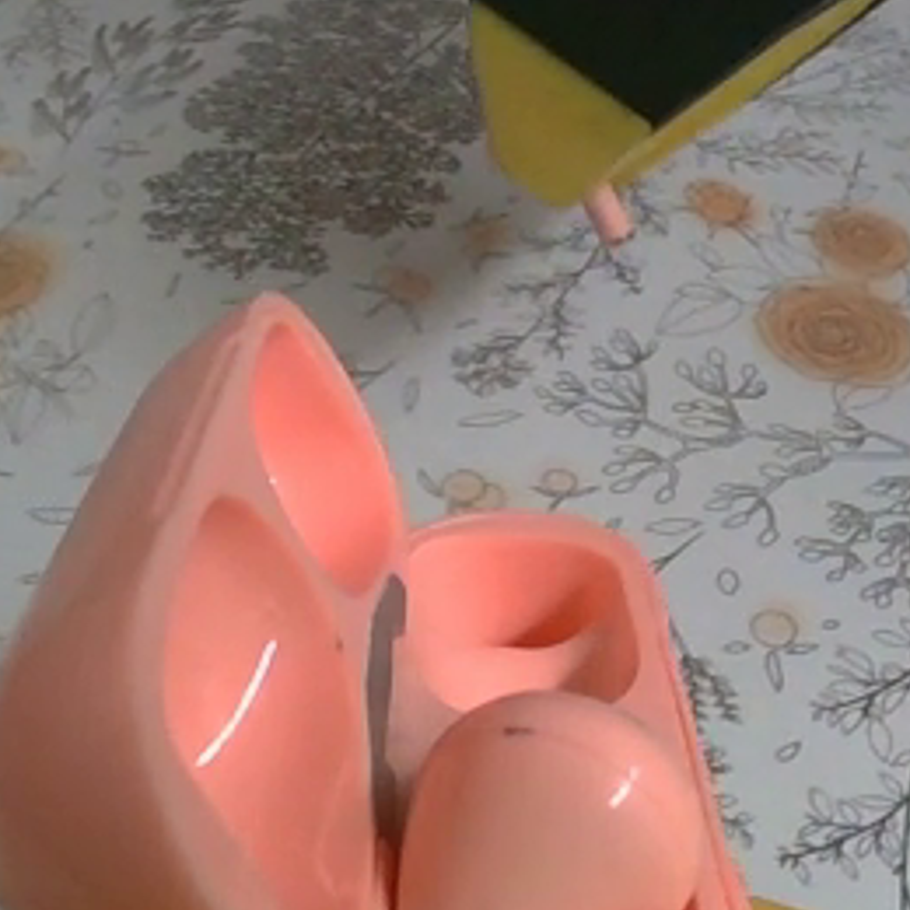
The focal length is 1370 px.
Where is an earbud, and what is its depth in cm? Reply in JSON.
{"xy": [551, 841], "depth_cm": 6.3}
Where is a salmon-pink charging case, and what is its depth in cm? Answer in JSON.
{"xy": [208, 708], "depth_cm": 6.2}
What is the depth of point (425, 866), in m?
0.065
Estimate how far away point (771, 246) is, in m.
0.356
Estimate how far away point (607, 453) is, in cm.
29.7
